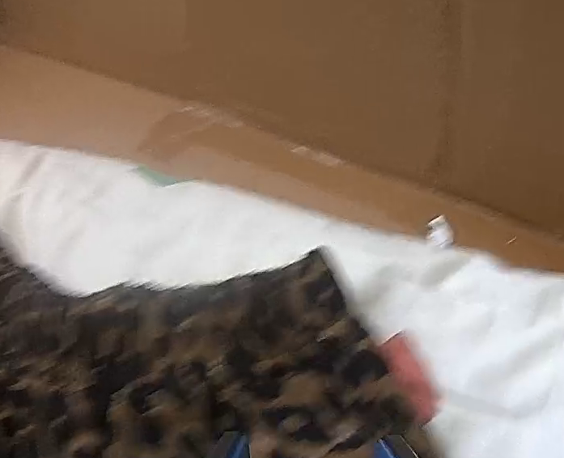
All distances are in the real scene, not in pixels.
Q: How far off is the spot at pixel [406, 56] from the spot at pixel [371, 337]? Roughly is fine.
A: 6 inches
Q: Do you think the spot at pixel [50, 248] or the spot at pixel [152, 146] is closer to the camera?
A: The spot at pixel [50, 248]
Q: Find the distance between the spot at pixel [397, 121] and the spot at pixel [351, 7]. Roughly is fine.
A: 3 inches
